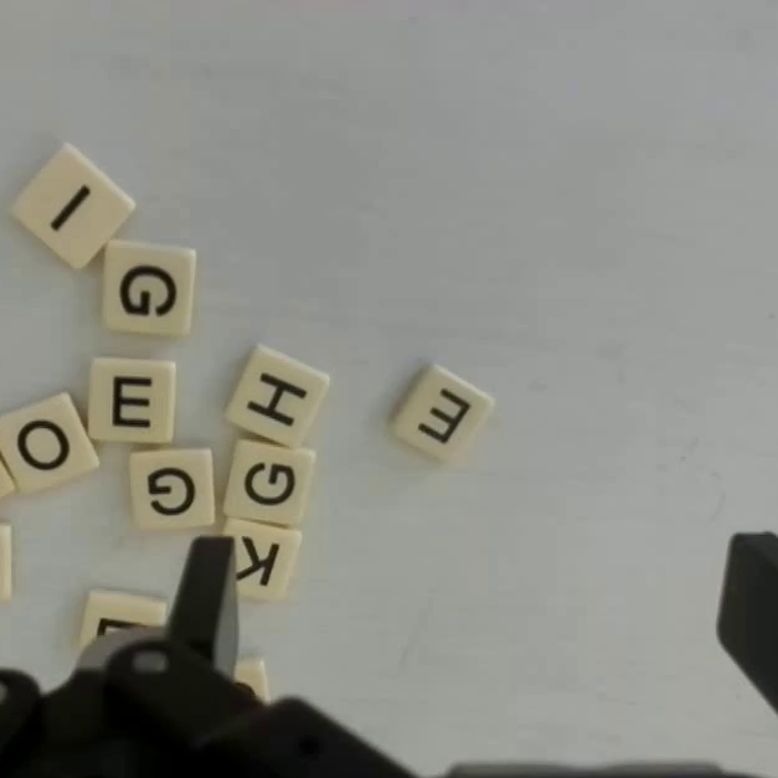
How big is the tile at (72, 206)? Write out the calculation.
Physical span ≈ 1.8 cm
Edges: (42, 240), (103, 173)
Span in pixels = √((103 - 42)² + (240 - 173)²) = 91 px
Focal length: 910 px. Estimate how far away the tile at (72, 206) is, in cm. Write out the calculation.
Depth = focal length × physical span / span in pixels = 910 × 1.8 / 91 = 18.0 cm
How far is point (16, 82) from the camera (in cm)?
17.9
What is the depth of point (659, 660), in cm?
24.8
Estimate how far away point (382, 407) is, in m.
0.212
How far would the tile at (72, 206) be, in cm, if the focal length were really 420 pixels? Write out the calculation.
Depth = focal length × physical span / span in pixels = 420 × 1.8 / 91 = 8.3 cm
